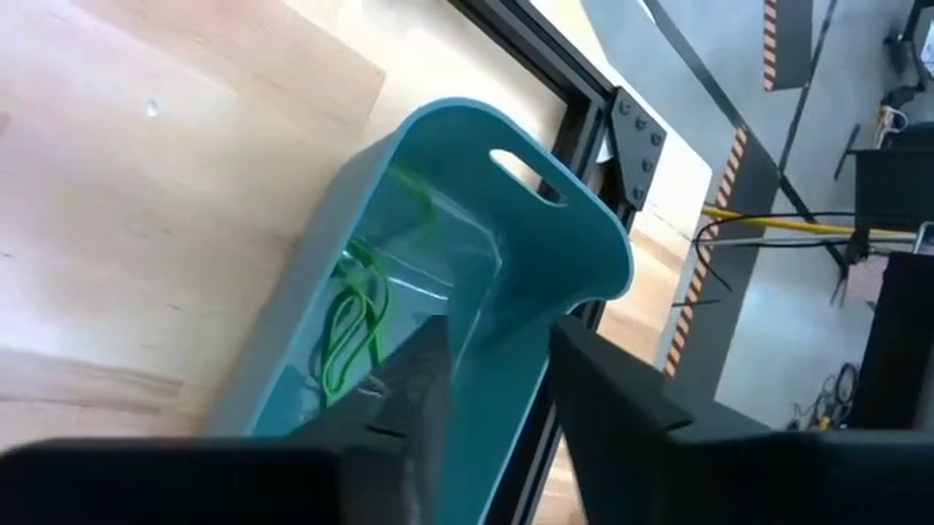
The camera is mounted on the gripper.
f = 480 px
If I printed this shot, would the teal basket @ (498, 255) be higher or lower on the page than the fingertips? In the shot, the teal basket @ (498, 255) appears higher than the fingertips.
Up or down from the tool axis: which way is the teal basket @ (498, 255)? You'd move down.
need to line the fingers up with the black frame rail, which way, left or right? Right.
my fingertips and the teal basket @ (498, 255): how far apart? Around 17.2 cm to the teal basket.
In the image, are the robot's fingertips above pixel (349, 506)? Yes.
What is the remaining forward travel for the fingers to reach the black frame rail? Estimated 21.8 cm.
